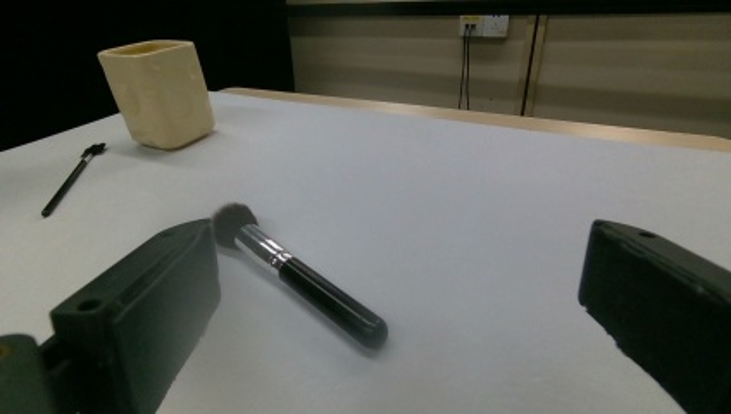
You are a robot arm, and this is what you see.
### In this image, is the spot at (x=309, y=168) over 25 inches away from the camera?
no

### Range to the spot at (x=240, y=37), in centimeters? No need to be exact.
119 centimeters.

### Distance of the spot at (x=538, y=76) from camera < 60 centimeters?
no

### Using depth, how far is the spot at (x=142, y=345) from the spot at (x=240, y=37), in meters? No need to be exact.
Roughly 1.32 meters.

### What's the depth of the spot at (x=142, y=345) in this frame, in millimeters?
Somewhere near 62 millimeters.

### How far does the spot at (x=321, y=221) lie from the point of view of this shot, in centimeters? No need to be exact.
Around 30 centimeters.

